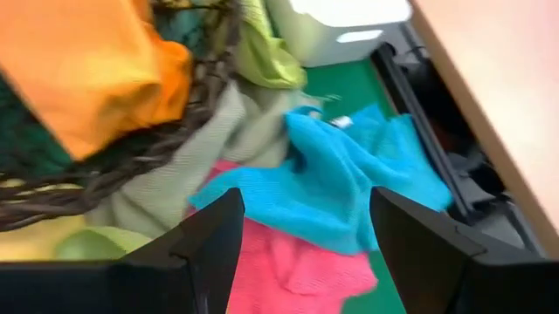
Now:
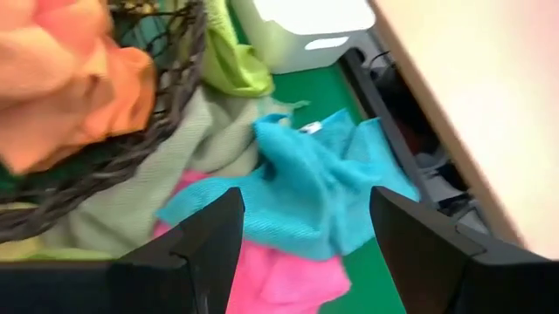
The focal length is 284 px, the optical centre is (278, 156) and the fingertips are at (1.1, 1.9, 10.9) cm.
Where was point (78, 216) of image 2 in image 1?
[119, 198]
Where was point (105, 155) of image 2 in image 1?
[143, 143]
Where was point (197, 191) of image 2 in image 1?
[228, 180]
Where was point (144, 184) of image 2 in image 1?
[180, 170]
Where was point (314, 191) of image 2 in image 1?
[343, 184]
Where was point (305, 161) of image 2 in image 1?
[334, 155]
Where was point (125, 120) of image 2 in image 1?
[164, 110]
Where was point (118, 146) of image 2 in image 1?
[156, 135]
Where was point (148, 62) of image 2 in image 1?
[187, 55]
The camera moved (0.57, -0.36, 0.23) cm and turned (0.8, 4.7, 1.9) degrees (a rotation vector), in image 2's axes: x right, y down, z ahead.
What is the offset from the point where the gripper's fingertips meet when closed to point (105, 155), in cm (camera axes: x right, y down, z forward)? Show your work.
Match in image 1: (143, 143)
Lens distortion: small
With the camera's turn undone = (143, 143) rotated by (-0.8, -4.7, -1.9) degrees = (113, 152)
Disparity in x = 113 - 105 = 8 px, too small to triangulate
Depth ≈ 23.9 cm
Right of the camera ≈ -14.8 cm
Down from the camera ≈ 0.0 cm
From the fingertips = (right, down, depth) - fingertips = (-14.8, 0.0, 23.9) - (1.1, 1.9, 10.9) = (-15.9, -1.9, 13.0) cm
Between the fingers? no
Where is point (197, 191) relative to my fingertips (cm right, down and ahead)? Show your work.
Match in image 1: (228, 180)
Lens distortion: small
With the camera's turn undone = (228, 180) rotated by (-0.8, -4.7, -1.9) degrees = (204, 187)
Disparity in x = 204 - 197 = 7 px, too small to triangulate
Depth ≈ 21.7 cm
Right of the camera = (x - centre x) × depth / focal length = (197 - 278) × 21.7 / 284 = -6.2 cm
Down from the camera = (y - centre y) × depth / focal length = (191 - 156) × 21.7 / 284 = 2.7 cm
From the fingertips = (right, down, depth) - fingertips = (-6.2, 2.7, 21.7) - (1.1, 1.9, 10.9) = (-7.3, 0.8, 10.8) cm
Between the fingers? no
